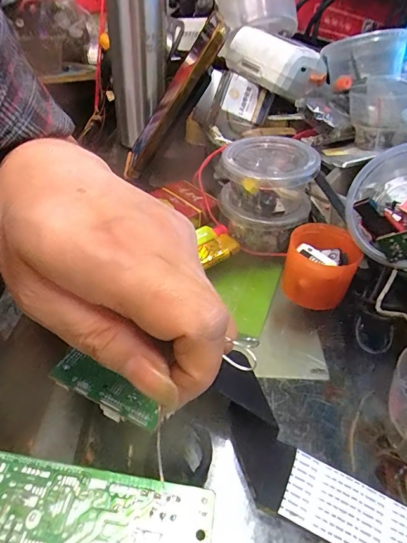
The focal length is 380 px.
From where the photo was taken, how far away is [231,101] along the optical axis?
0.386 metres

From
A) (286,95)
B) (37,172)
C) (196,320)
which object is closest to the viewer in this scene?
(196,320)

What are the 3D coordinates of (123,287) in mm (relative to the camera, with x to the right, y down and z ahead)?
(-28, 5, 131)

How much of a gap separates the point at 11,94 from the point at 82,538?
288 millimetres

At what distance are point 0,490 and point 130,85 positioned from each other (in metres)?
0.434

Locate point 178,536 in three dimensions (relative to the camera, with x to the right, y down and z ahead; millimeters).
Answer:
(-10, 110, 157)

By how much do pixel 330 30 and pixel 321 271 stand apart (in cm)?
40.6

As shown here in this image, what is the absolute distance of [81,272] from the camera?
0.135 metres

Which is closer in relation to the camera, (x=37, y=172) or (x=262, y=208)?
(x=37, y=172)

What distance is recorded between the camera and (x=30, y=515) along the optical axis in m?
0.155

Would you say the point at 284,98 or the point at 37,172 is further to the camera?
the point at 284,98

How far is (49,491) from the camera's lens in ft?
0.532

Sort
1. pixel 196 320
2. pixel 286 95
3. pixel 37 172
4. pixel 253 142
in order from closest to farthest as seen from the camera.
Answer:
1. pixel 196 320
2. pixel 37 172
3. pixel 253 142
4. pixel 286 95

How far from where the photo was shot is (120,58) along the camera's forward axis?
0.436m

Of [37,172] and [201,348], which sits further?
[37,172]

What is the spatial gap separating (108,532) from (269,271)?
0.247 meters

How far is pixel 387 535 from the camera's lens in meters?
0.179

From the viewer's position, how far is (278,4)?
1.296ft

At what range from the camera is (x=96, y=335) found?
14.3 cm

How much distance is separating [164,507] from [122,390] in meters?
0.063

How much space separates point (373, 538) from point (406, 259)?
0.493 feet

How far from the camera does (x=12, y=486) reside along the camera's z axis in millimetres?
162

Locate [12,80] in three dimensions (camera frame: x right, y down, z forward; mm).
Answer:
(-143, -142, 282)
